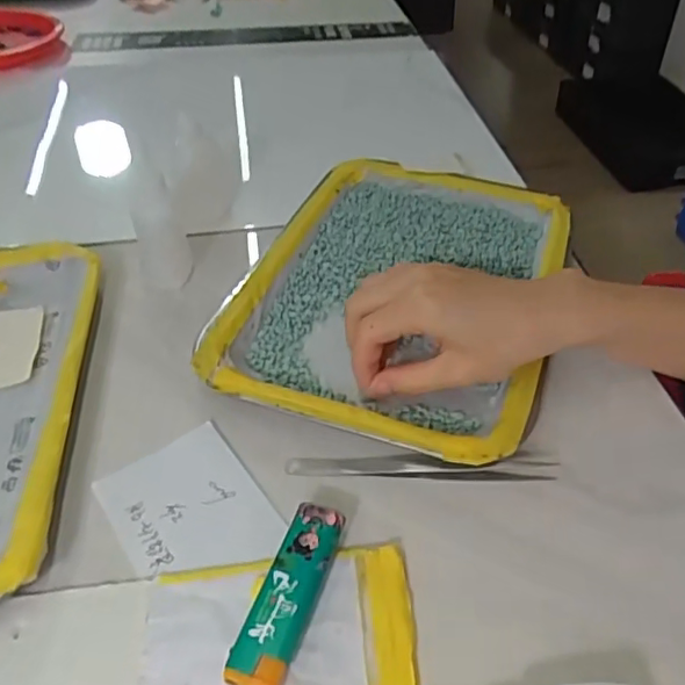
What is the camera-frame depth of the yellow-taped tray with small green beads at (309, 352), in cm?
43.6
